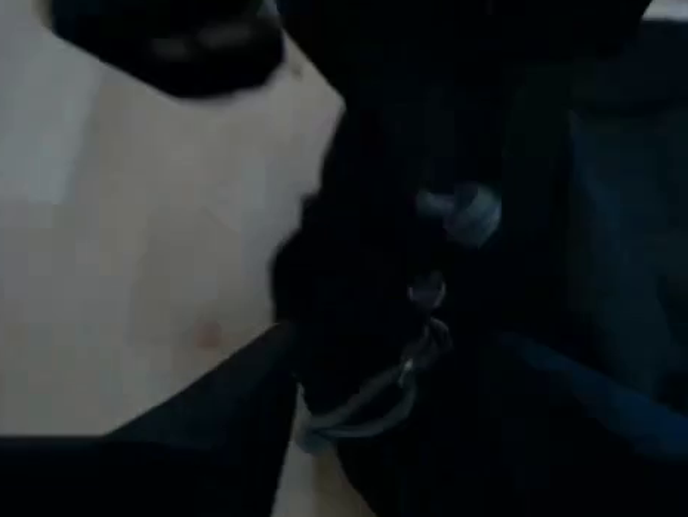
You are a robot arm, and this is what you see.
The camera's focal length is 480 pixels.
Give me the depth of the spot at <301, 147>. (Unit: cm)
29.7 cm
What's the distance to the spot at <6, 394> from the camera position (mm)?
194 mm
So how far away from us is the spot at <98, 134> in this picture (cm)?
26.9 cm
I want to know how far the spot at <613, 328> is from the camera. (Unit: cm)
20.6 cm
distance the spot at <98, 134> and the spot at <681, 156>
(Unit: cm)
32.7 cm
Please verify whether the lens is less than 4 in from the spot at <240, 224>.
No
